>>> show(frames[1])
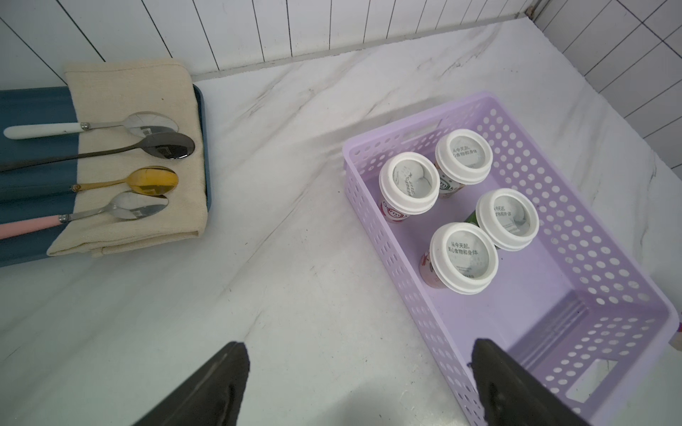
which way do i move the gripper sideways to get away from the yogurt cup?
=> left
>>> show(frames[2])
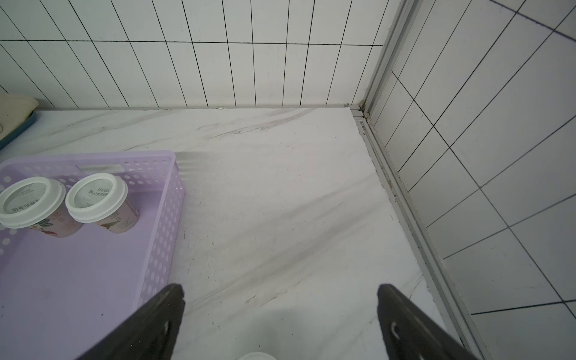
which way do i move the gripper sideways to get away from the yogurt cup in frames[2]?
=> right
